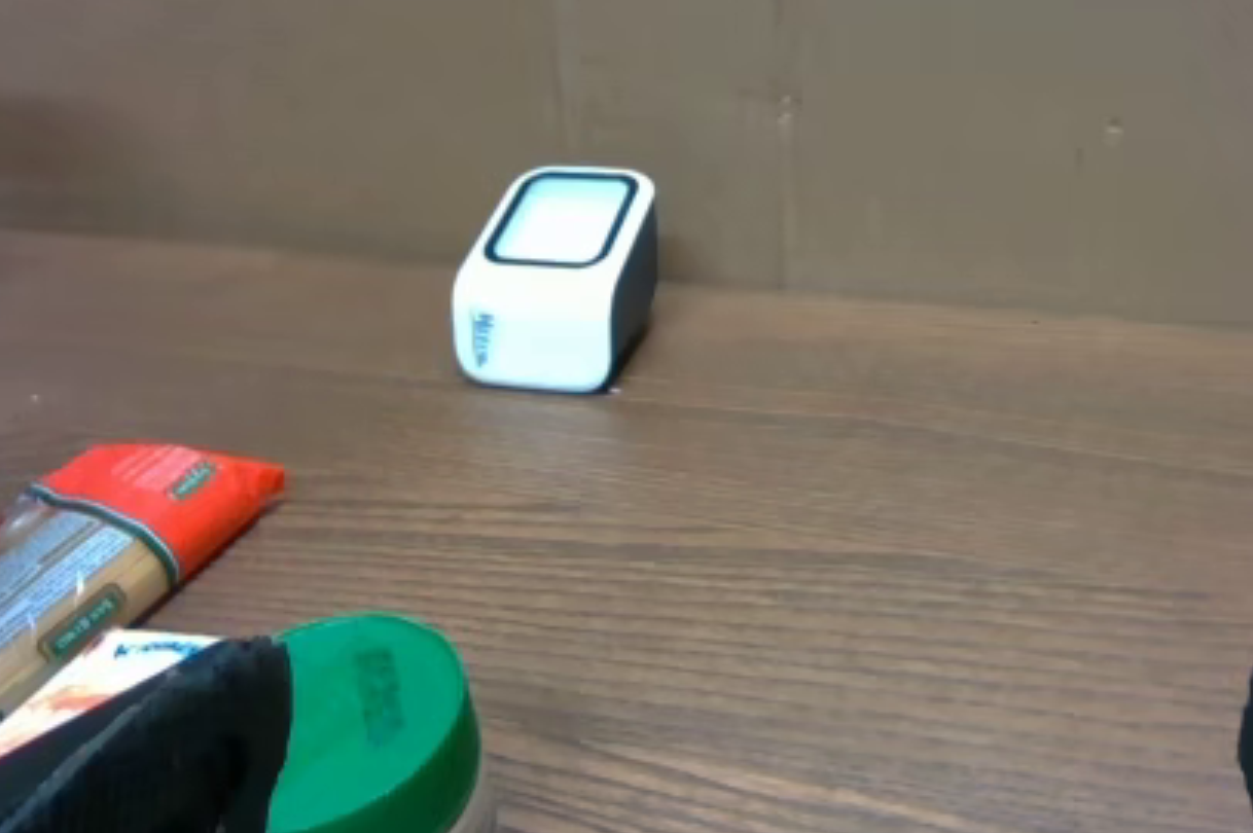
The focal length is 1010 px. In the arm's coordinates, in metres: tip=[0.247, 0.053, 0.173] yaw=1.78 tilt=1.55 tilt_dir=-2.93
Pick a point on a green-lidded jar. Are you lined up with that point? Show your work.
Green-lidded jar: at (384, 812)
Going straight down, the gripper lands: below the picture
Gap right in the picture ≈ -0.084 m
Gap up in the picture ≈ 0.073 m
Picture right, in the arm's axes = (cos(yaw), sin(yaw)) = (cos(1.78), sin(1.78)) = (-0.208, 0.978)
Picture up, in the arm's axes = (-sin(yaw), cos(yaw)) = (-0.978, -0.208)
Move = gap right · picture right + gap up · picture up = -0.084 · (-0.208, 0.978) + 0.073 · (-0.978, -0.208) = (-0.054, -0.097) m
Goal = tip + move = (0.247, 0.053) + (-0.054, -0.097) = (0.193, -0.044) m
Distance to move = √((-0.054)² + (-0.097)²) = 0.111 m
Lined up (within 0.02 m)? 0.111 ≥ 0.02, so no
